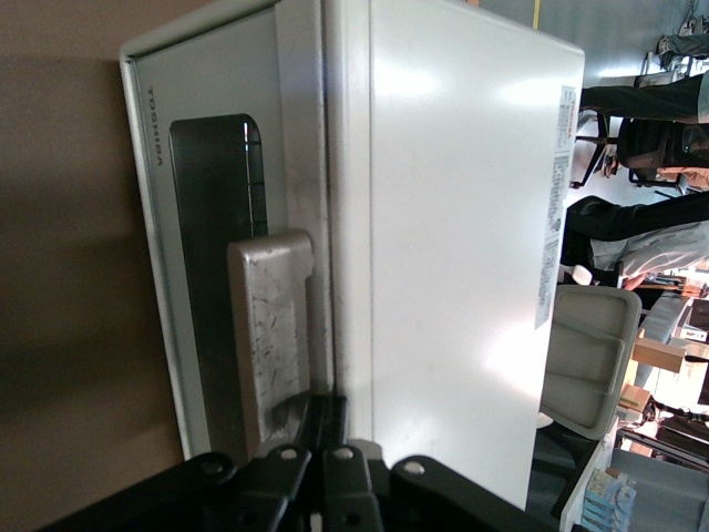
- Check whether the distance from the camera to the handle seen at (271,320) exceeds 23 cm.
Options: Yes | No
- No
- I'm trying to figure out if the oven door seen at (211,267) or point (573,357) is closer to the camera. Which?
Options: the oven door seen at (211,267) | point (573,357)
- the oven door seen at (211,267)
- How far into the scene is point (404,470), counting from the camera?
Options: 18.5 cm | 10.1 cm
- 10.1 cm
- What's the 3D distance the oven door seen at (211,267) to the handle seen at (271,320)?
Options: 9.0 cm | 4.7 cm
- 9.0 cm
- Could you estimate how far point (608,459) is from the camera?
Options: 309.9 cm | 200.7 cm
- 200.7 cm
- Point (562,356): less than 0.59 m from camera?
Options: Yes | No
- No
